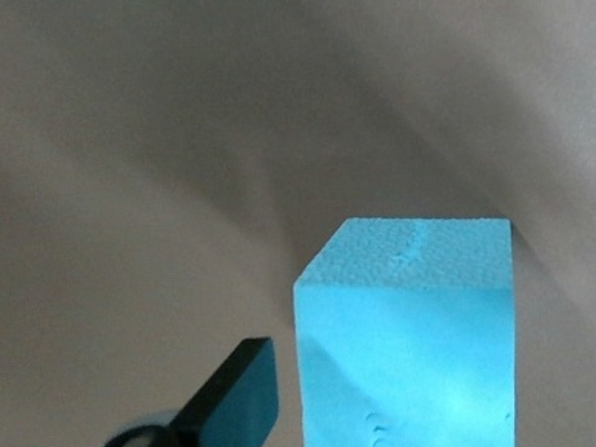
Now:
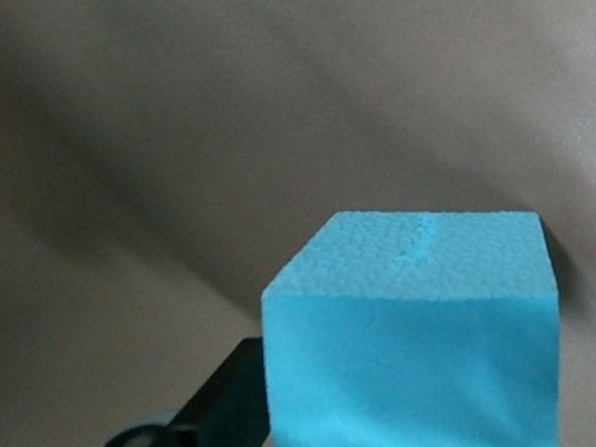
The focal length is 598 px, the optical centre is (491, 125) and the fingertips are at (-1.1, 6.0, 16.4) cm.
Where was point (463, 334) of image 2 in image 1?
[442, 317]
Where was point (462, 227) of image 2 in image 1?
[447, 232]
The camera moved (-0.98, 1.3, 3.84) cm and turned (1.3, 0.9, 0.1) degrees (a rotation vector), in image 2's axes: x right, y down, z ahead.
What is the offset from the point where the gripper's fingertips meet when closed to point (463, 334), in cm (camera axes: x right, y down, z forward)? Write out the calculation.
Match in image 1: (442, 317)
Lens distortion: small
Without the rotation = (442, 317) rotated by (-1.3, -0.9, -0.1) degrees = (432, 332)
Parallax in x = 432 - 463 = -31 px
Pixels from centre = 432 - 491 = -59 px
Depth = (focal length · move right - pixels from centre · move ahead) / parallax = (598 · (-0.98) - (-59) · 3.84) / (-31) = (-586.04 - (-226.56)) / (-31) = -359.48 / (-31) = 11.6 cm
Right of the camera = (x - centre x) · depth / focal length = (463 - 491) · 11.6 / 598 = -0.5 cm
Down from the camera = (y - centre y) · depth / focal length = (334 - 125) · 11.6 / 598 = 4.1 cm
Offset = (right, down, depth) - fingertips = (-0.5, 4.1, 11.6) - (-1.1, 6.0, 16.4) = (0.6, -1.9, -4.8) cm
Between the fingers? no
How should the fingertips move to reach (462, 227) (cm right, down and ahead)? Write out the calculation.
Match in image 1: (447, 232)
Lens distortion: small
Without the rotation = (447, 232) rotated by (-1.3, -0.9, -0.1) degrees = (438, 246)
Parallax in x = 438 - 462 = -24 px
Pixels from centre = 438 - 491 = -53 px
Depth = (focal length · move right - pixels from centre · move ahead) / parallax = (598 · (-0.98) - (-53) · 3.84) / (-24) = (-586.04 - (-203.52)) / (-24) = -382.52 / (-24) = 15.9 cm
Right of the camera = (x - centre x) · depth / focal length = (462 - 491) · 15.9 / 598 = -0.8 cm
Down from the camera = (y - centre y) · depth / focal length = (227 - 125) · 15.9 / 598 = 2.7 cm
Offset = (right, down, depth) - fingertips = (-0.8, 2.7, 15.9) - (-1.1, 6.0, 16.4) = (0.3, -3.3, -0.5) cm
Between the fingers? no
